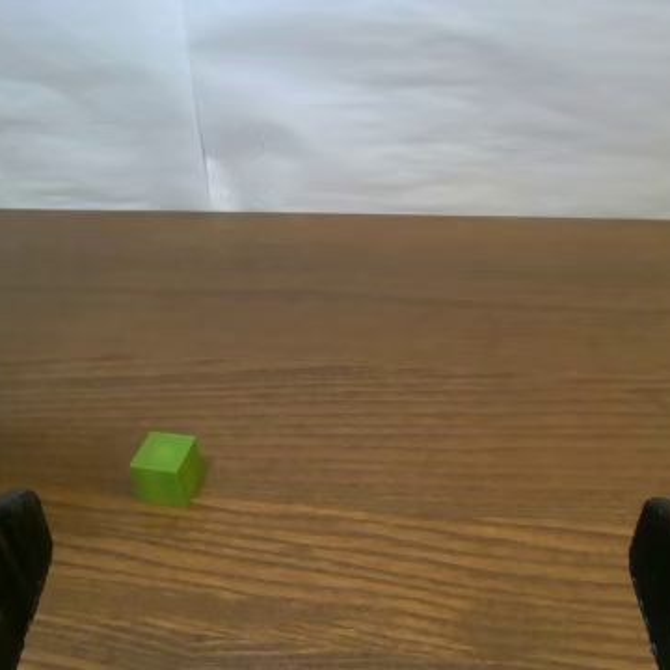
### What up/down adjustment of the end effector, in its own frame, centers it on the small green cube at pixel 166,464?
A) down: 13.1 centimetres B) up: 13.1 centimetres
A) down: 13.1 centimetres

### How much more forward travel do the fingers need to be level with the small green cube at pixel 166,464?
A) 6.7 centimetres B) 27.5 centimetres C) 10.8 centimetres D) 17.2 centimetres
D) 17.2 centimetres

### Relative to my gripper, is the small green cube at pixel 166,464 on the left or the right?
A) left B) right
A) left

